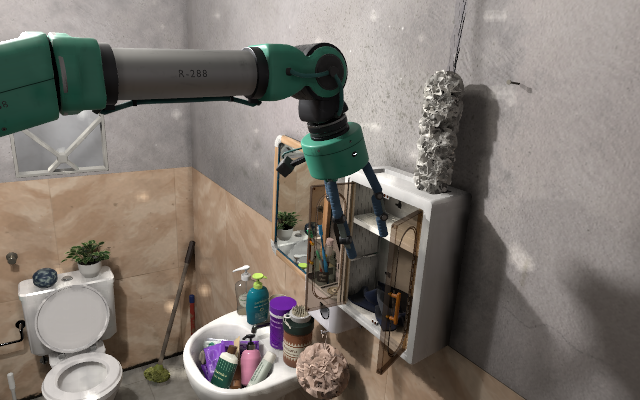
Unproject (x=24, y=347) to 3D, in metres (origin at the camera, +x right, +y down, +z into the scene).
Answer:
(-1.521, 0.759, 2.375)

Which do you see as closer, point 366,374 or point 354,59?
point 354,59

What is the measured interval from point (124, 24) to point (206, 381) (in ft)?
5.612

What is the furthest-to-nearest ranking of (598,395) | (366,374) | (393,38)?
(366,374) > (393,38) > (598,395)

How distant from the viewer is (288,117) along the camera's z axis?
1592 mm

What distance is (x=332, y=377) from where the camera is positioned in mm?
1314

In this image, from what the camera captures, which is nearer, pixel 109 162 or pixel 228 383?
pixel 228 383

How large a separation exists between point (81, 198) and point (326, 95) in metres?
2.053

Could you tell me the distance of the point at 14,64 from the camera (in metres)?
0.447

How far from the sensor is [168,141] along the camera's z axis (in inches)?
97.62

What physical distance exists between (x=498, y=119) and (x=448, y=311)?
1.427 feet

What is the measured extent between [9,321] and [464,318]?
7.511 feet

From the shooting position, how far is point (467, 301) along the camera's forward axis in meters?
1.016

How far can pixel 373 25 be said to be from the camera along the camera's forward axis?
1165mm

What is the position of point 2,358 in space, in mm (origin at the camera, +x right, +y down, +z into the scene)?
(-1605, 801, 2332)

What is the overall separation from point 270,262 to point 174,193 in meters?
0.988

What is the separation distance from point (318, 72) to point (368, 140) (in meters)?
0.607

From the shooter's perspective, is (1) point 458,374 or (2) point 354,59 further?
(2) point 354,59

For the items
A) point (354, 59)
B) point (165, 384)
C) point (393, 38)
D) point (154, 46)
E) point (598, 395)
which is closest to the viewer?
point (598, 395)

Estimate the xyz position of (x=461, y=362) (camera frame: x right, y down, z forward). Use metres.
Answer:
(0.322, 0.370, 1.049)

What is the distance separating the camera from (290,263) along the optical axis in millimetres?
1672

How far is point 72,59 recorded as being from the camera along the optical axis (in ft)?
1.559

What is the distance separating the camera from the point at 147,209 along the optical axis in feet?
8.262
